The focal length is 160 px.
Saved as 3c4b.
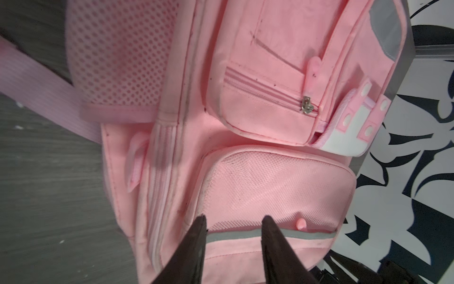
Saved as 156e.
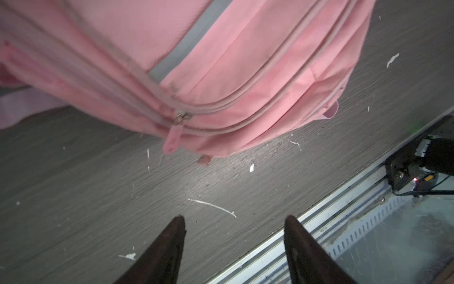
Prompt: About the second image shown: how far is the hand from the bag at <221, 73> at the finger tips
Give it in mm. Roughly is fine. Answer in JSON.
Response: {"value_mm": 101}

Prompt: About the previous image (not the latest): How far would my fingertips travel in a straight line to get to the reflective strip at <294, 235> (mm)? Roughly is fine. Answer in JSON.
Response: {"value_mm": 142}

